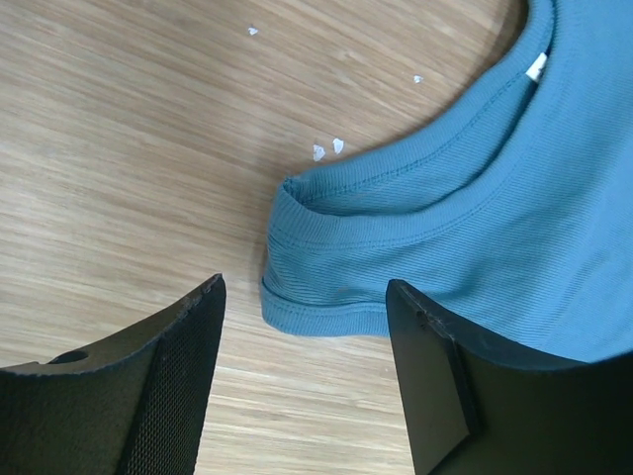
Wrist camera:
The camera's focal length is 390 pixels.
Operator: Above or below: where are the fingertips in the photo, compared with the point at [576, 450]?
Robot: above
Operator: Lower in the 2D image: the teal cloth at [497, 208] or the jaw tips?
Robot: the jaw tips
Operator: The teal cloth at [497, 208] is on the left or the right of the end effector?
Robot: right
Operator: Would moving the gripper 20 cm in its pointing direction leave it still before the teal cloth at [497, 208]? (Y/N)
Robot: N
